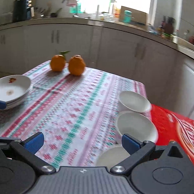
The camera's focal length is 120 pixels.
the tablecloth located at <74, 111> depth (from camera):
34.4 centimeters
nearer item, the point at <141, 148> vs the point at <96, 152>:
the point at <141, 148>
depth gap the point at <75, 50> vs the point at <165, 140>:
80.1 centimeters
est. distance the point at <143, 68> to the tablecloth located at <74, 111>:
96.1 centimeters
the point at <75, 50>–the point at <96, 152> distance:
107.2 centimeters
